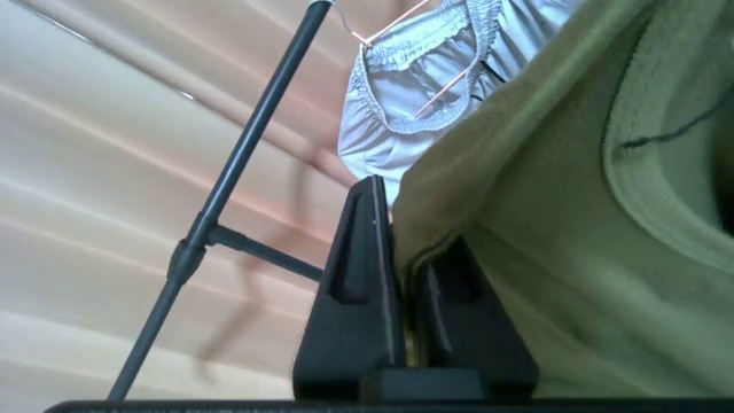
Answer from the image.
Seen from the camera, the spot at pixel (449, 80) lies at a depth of 543 millimetres.
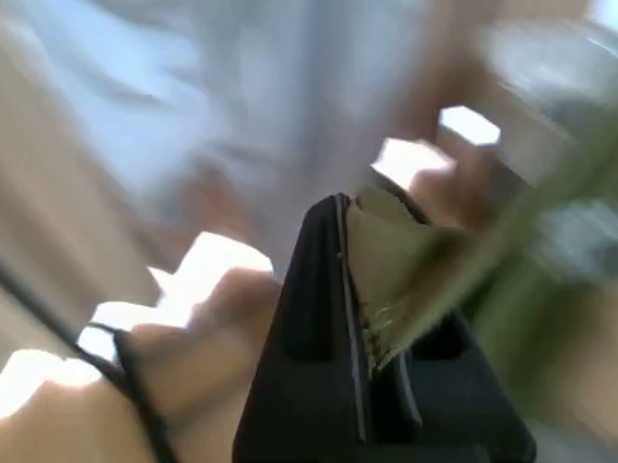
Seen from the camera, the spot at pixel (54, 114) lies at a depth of 650 millimetres.
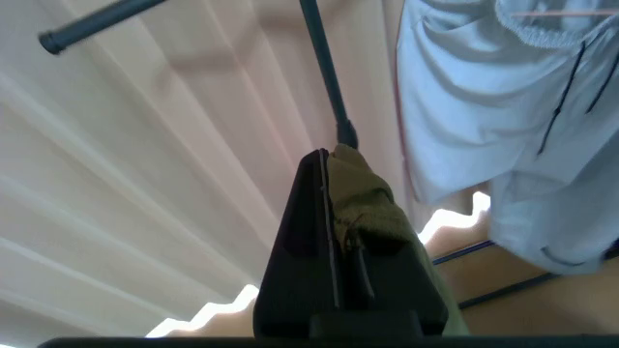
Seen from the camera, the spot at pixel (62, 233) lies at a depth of 778 millimetres.
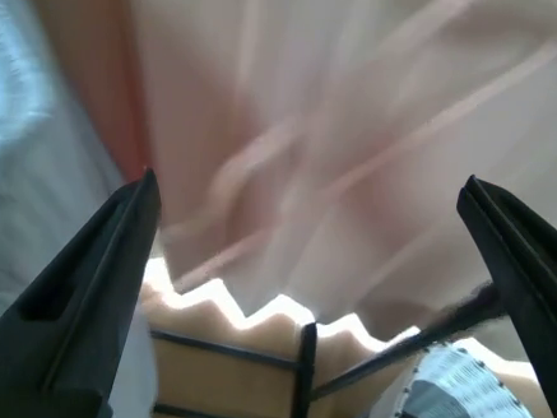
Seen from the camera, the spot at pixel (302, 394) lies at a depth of 1015 millimetres.
